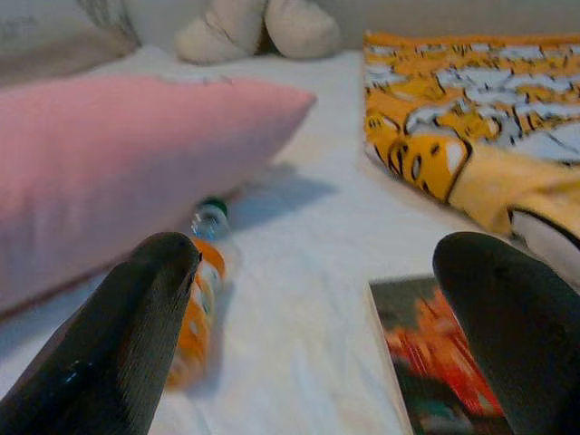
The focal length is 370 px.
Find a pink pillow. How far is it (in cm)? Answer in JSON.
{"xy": [110, 159], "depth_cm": 27.8}
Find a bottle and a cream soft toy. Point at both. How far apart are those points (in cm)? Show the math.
Bottle: at (210, 226), depth ≈ 36.3 cm
Cream soft toy: at (303, 32), depth ≈ 94.7 cm
Offset in the image plane ≈ 49.4 cm
Depth offset = 94.7 - 36.3 = 58.4 cm
Distance = √(offset in the image plane² + depth offset²) = √(49.4² + 58.4²) = 76.5 cm
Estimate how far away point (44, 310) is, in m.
0.295
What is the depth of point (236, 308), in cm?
29.6
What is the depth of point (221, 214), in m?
0.361
